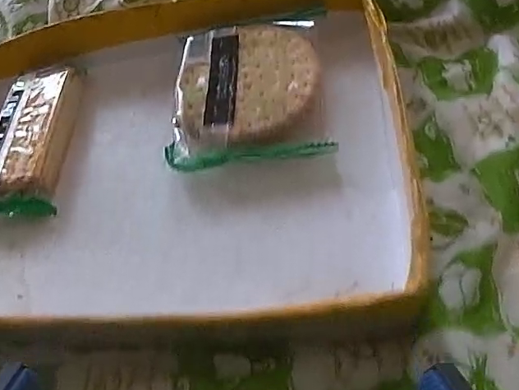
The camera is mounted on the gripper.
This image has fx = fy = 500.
- From the viewpoint of someone looking back toward the camera, is the round biscuit pack seen at (x=247, y=85) right of the rectangular cracker pack seen at (x=34, y=131)?
- No.
- With x set to the round biscuit pack seen at (x=247, y=85)'s center column, would img[:, :x] contain the rectangular cracker pack seen at (x=34, y=131)'s center?
- Yes.
